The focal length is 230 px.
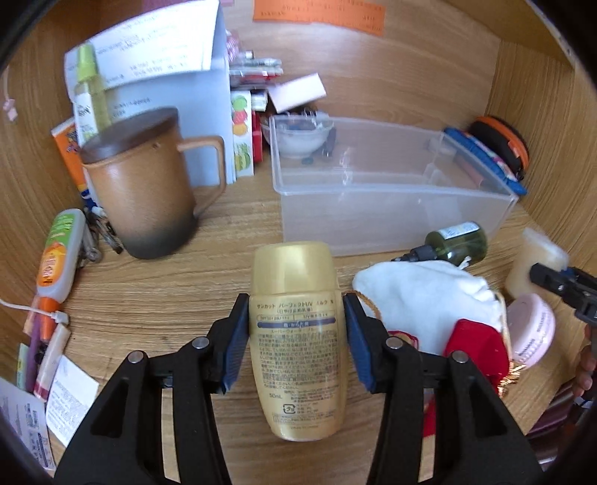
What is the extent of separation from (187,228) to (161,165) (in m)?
0.07

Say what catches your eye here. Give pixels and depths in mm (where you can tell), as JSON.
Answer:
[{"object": "clear plastic bin", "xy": [388, 187]}, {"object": "brown lidded mug", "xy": [146, 194], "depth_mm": 137}, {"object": "white pouch", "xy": [429, 299], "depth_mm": 127}, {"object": "gold sunscreen bottle", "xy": [297, 336], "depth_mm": 90}]

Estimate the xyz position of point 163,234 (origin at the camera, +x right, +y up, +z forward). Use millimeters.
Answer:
(-112, 6, 167)

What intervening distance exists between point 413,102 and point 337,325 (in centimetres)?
44.4

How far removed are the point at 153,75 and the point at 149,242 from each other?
0.502ft

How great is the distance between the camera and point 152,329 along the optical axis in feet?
0.45

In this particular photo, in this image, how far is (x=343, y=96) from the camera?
12.91 inches

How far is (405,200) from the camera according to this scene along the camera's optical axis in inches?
6.02

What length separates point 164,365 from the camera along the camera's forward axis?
6.4 cm

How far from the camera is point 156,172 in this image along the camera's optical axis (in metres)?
0.13

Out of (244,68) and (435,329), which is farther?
(244,68)

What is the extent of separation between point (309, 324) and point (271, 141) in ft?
0.52

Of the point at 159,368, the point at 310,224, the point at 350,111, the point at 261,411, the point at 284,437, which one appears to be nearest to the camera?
the point at 159,368

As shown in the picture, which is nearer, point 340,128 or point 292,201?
point 292,201

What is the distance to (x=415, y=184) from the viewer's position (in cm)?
29.6

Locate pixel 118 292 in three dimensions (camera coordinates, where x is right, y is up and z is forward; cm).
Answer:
(-15.8, -4.4, 15.2)

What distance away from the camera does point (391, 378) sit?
2.37 inches

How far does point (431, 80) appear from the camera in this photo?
307 mm
